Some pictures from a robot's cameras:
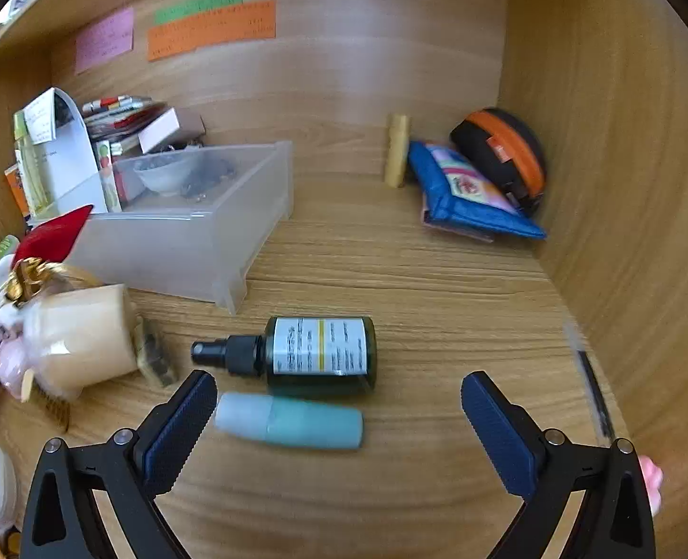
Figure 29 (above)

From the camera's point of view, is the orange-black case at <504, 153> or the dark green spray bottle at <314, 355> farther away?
the orange-black case
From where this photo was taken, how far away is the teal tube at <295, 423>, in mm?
~122 millimetres
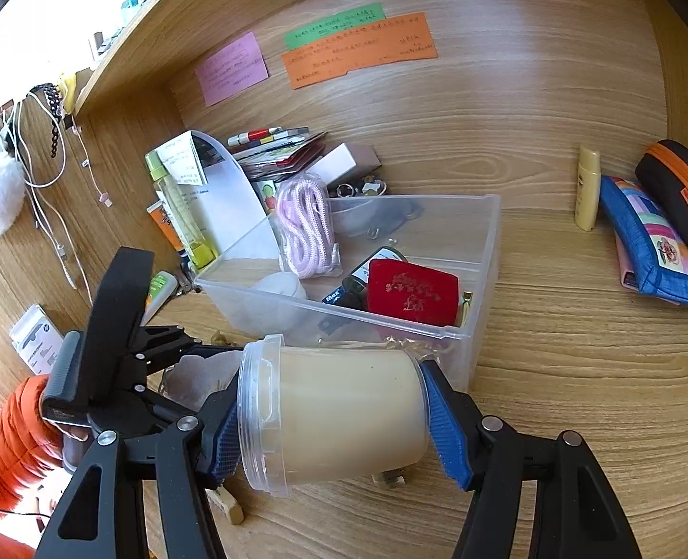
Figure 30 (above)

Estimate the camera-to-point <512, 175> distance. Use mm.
~318 millimetres
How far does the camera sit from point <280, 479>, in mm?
~80 millimetres
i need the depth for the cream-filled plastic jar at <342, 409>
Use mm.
~88 millimetres
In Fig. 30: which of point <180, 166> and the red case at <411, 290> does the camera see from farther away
point <180, 166>
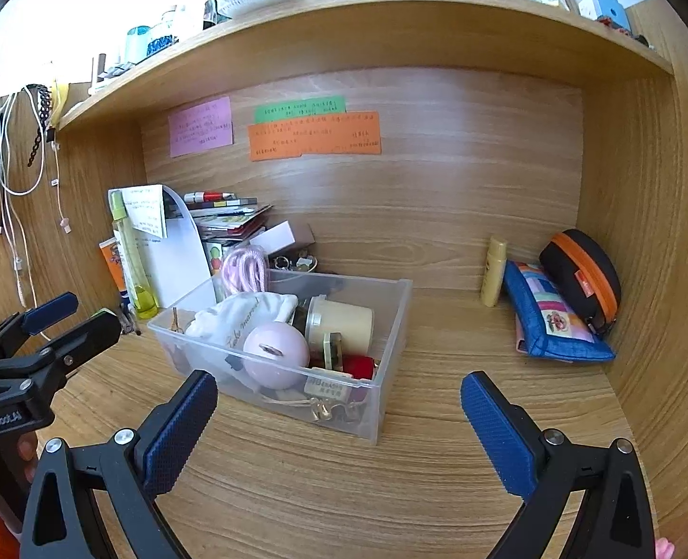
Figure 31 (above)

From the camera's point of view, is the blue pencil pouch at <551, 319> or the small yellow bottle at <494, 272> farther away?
the small yellow bottle
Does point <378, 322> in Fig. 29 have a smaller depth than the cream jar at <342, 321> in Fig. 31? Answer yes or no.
yes
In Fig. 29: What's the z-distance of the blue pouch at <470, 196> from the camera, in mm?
~245 millimetres
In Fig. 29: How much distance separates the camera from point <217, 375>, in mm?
~152 millimetres
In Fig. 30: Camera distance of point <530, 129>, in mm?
~269 millimetres
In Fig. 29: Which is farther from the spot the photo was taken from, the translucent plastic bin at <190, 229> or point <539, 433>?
the translucent plastic bin at <190, 229>
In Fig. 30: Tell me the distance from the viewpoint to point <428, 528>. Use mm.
~114 millimetres
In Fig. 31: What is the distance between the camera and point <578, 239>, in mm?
~276 millimetres
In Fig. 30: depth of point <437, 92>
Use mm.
~293 millimetres
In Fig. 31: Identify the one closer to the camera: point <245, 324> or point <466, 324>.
point <245, 324>
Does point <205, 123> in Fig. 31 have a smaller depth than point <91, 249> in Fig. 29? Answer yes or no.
no
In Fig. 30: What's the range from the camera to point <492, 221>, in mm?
~197 millimetres
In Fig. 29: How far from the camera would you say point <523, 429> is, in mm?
~64 millimetres
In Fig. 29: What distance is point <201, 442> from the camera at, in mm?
~119 millimetres
